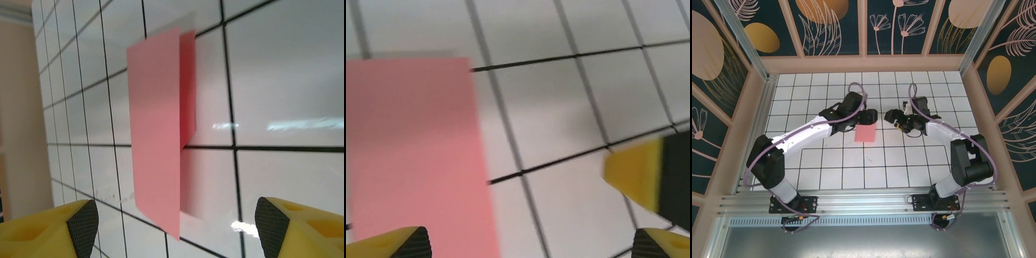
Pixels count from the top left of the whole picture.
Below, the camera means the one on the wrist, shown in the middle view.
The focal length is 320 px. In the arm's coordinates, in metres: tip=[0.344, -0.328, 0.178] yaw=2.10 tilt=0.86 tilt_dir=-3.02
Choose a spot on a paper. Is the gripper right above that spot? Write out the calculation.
Paper: pixel (415, 172)
Going straight down, the gripper lands at: (435, 233)
Gap right in the picture ≈ -0.019 m
Gap up in the picture ≈ 0.045 m
Picture right, in the arm's axes = (cos(yaw), sin(yaw)) = (cos(2.10), sin(2.10)) = (-0.505, 0.863)
Picture up, in the arm's axes = (-sin(yaw), cos(yaw)) = (-0.863, -0.505)
Move = gap right × picture right + gap up × picture up = -0.019 × (-0.505, 0.863) + 0.045 × (-0.863, -0.505) = (-0.029, -0.039) m
New position = tip + move = (0.344, -0.328) + (-0.029, -0.039) = (0.315, -0.367) m
Distance to move = √((-0.029)² + (-0.039)²) = 0.049 m
Lined up (within 0.02 m)? 0.049 ≥ 0.02, so no
